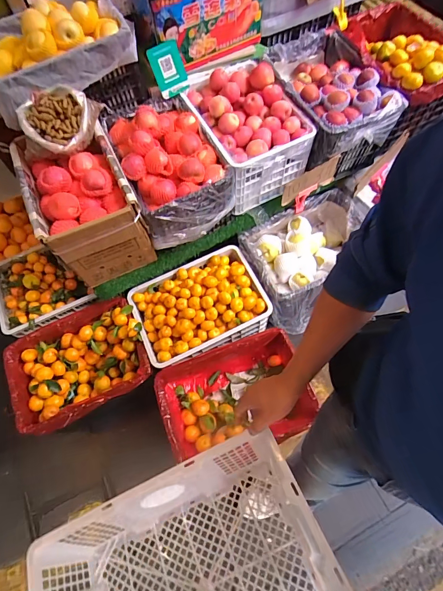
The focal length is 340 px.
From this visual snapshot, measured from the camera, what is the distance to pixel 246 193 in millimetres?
1306

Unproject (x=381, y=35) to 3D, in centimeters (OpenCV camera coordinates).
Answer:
(65.6, -106.8, 141.3)

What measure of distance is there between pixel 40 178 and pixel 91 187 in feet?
0.55

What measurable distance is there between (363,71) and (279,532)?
1504 millimetres

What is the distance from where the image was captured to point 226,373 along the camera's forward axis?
136.3 cm

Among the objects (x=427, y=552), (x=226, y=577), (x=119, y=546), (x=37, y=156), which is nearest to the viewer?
(x=226, y=577)

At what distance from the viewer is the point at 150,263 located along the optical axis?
1339mm

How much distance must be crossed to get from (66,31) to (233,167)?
0.72m

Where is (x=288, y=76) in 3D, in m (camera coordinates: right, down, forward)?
(0.284, -0.924, 1.442)

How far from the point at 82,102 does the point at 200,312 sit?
31.89 inches

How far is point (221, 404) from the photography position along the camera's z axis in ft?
4.22

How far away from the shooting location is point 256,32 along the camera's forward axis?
4.660 ft

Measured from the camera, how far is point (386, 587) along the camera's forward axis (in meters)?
1.24

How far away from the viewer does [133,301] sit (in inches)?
53.06

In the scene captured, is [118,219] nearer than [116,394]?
Yes

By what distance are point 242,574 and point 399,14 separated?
1.98 m

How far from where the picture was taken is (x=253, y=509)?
2.265 ft

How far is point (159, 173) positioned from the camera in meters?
1.18

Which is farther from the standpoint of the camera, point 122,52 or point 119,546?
point 122,52

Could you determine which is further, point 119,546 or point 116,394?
point 116,394

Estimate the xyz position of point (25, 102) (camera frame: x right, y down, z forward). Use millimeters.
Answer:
(-645, -636, 1102)

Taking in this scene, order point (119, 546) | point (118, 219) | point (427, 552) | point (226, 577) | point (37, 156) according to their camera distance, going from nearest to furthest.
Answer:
point (226, 577)
point (119, 546)
point (118, 219)
point (37, 156)
point (427, 552)

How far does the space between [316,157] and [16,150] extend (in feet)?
3.52
